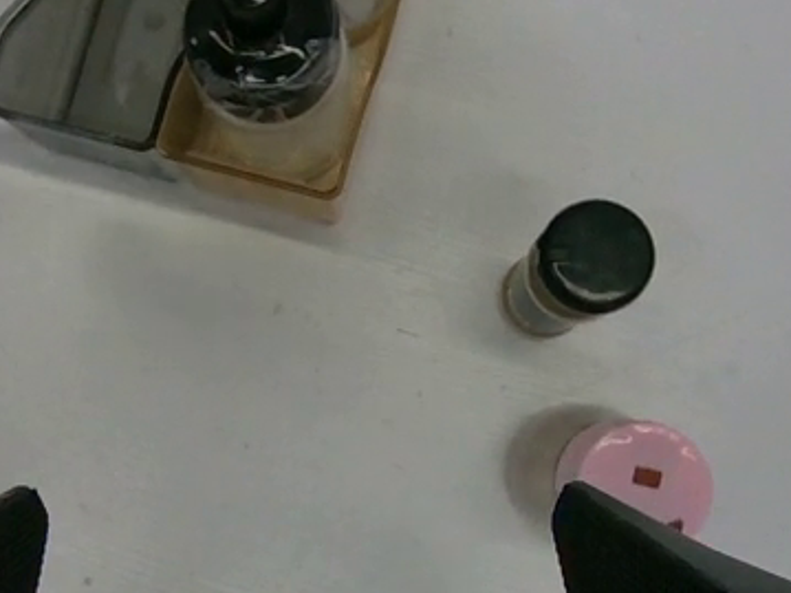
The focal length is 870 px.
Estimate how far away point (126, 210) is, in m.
0.428
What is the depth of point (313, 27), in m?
0.307
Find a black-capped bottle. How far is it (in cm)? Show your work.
Location: (263, 34)
Edges: (186, 58), (347, 58)
Size in pixels = 347 − 186 = 161 px
Physical size ≈ 6.0 cm
Depth = focal length × physical size / size in pixels = 870 × 6.0 / 161 = 32.4 cm
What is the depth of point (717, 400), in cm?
40.2
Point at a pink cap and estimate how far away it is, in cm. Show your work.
Location: (640, 464)
Edges: (569, 443), (713, 492)
Size in pixels = √((713 − 569)² + (492 − 443)²) = 152 px
Physical size ≈ 5.1 cm
Depth = focal length × physical size / size in pixels = 870 × 5.1 / 152 = 29.2 cm
